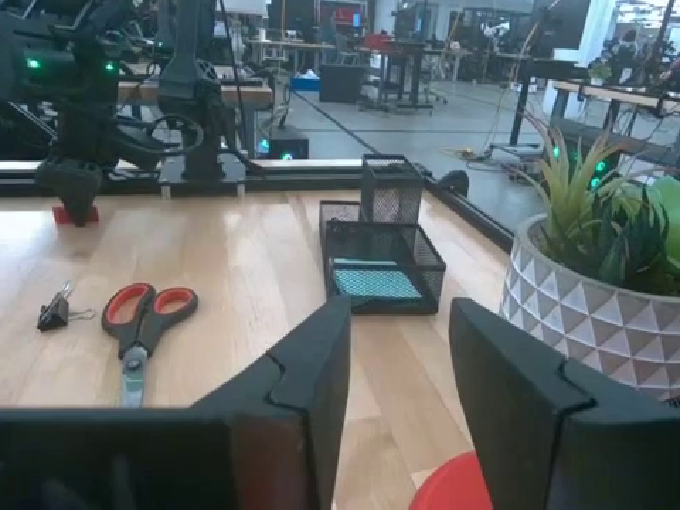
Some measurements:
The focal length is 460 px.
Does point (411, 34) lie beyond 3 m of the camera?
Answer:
yes
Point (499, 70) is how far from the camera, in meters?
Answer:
4.35 m
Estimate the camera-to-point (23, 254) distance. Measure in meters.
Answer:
0.49 m
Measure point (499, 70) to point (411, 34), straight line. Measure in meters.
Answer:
0.91 m
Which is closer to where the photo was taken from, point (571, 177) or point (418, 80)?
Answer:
point (571, 177)
